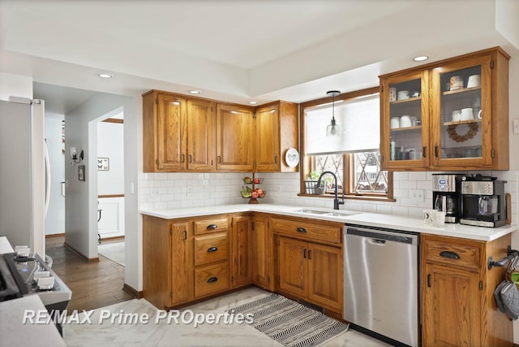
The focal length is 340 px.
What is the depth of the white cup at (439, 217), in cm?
255.7
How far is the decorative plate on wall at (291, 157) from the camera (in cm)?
419.1
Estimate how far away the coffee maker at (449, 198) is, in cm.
265.6
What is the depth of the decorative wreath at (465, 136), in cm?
257.1
